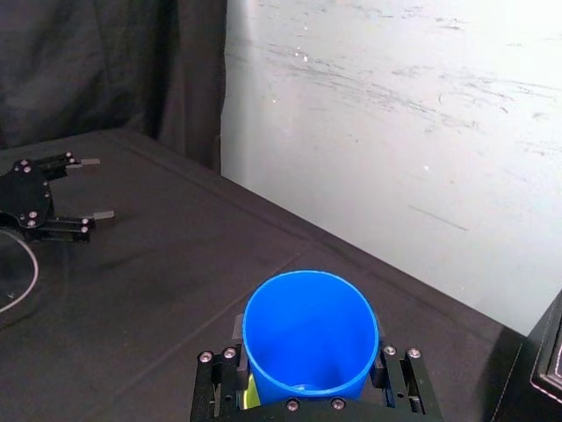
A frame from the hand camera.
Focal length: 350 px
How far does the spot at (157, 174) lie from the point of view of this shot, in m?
approx. 0.629 m
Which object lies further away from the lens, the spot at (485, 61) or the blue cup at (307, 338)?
the spot at (485, 61)
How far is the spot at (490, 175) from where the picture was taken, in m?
approx. 0.573 m
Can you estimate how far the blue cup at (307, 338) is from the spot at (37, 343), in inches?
approx. 11.6 in
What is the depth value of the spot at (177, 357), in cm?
approx. 33.1 cm
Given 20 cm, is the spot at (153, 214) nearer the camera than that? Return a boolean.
false
